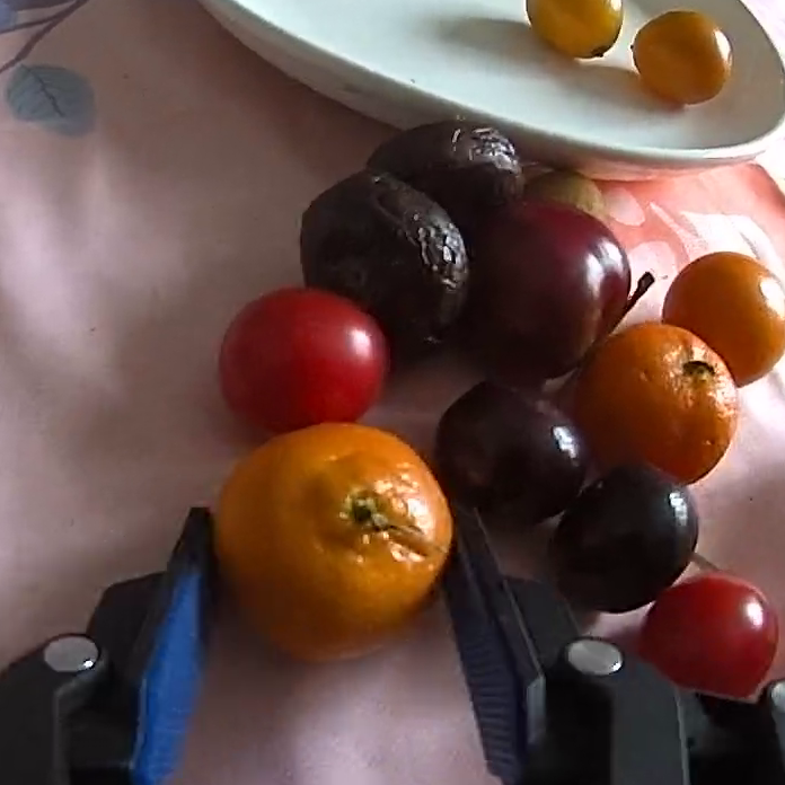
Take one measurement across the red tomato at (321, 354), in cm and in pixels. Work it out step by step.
Real size ≈ 3.1 cm
Opposite edges: (219, 371), (385, 344)
Apparent size = √((385 - 219)² + (371 - 344)²) = 168 px
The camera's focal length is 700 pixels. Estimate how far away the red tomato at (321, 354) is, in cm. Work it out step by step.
Depth = focal length × real size / apparent size = 700 × 3.1 / 168 = 12.9 cm
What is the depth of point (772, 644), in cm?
10.7
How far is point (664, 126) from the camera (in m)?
0.218
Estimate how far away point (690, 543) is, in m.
0.117
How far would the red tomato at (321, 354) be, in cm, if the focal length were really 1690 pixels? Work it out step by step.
Depth = focal length × real size / apparent size = 1690 × 3.1 / 168 = 31.2 cm
